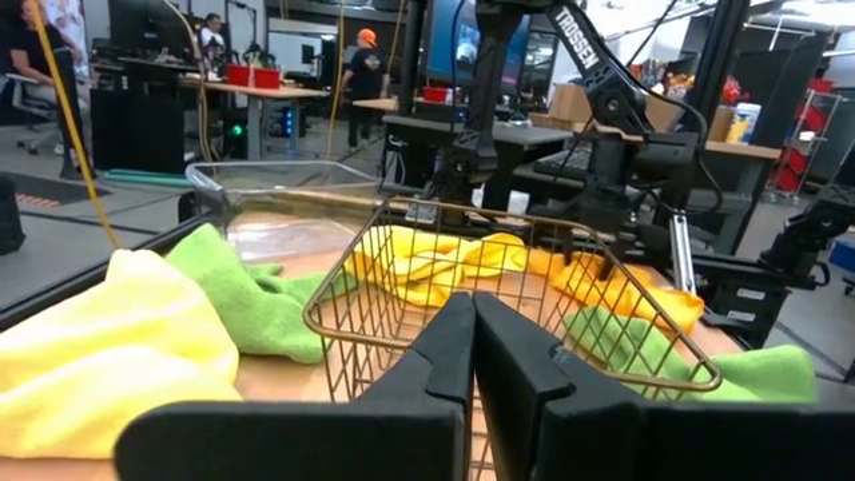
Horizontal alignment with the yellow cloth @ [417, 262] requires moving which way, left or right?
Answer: For the yellow cloth @ [417, 262], it's left.
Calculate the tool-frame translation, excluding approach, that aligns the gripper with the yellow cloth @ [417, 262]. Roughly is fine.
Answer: It's 3 centimeters to the left and 15 centimeters down.
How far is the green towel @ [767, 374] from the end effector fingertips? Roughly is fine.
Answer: I estimate 40 centimeters.
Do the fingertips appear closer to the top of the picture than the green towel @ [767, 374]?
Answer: Yes.
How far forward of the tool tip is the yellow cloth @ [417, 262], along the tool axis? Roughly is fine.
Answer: Estimated 41 centimeters.
